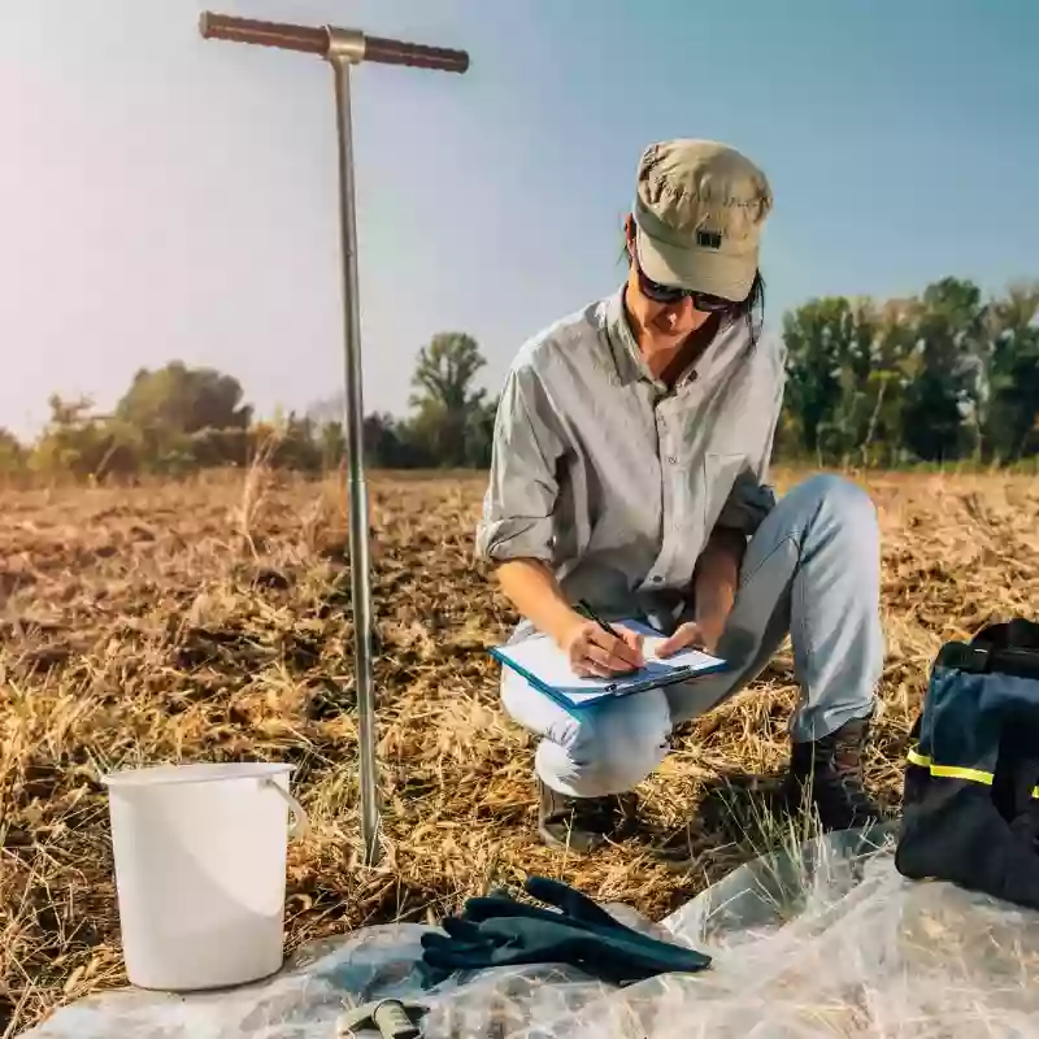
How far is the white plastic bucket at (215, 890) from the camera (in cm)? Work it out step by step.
Opposite edges: (199, 763), (199, 990)
Actual span ≈ 26.5 cm
Apparent span = 990 − 763 = 227 px
Focal length ≈ 1360 px
Depth = focal length × actual span / apparent span = 1360 × 26.5 / 227 = 158.8 cm
